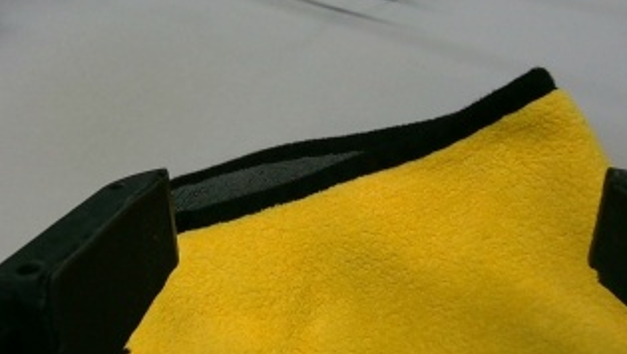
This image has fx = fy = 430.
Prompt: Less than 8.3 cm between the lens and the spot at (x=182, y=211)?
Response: Nope.

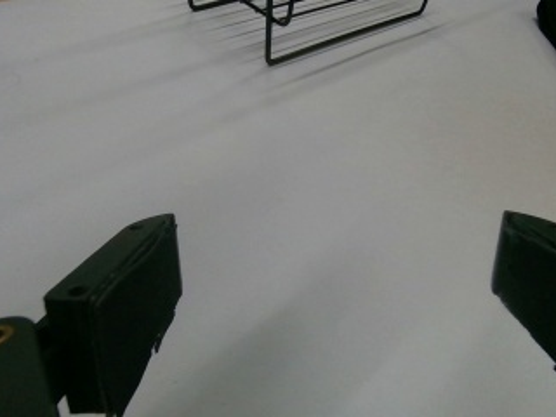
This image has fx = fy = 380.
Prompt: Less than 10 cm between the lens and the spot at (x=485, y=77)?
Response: Nope.

